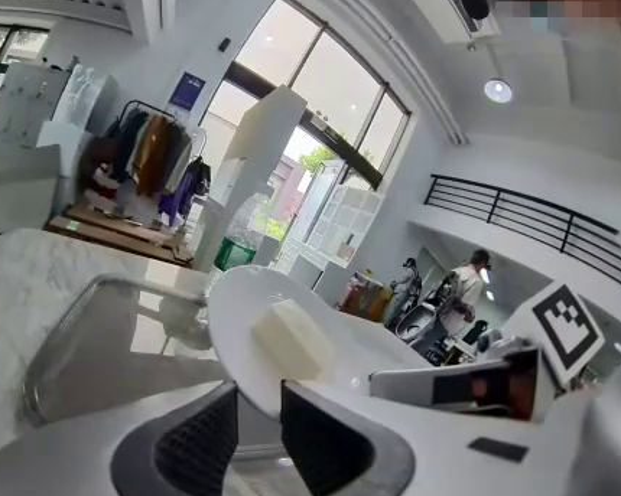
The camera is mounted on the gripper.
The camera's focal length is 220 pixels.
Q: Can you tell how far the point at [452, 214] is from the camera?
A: 13.4 feet
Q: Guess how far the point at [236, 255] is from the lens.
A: 1.1 feet
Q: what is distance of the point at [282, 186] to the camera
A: 12.2 feet
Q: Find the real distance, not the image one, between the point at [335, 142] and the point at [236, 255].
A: 12.3 feet
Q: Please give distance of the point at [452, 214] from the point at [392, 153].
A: 5.5 feet
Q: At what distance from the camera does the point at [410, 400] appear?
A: 0.5 feet
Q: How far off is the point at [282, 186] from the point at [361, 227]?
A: 5.2 feet
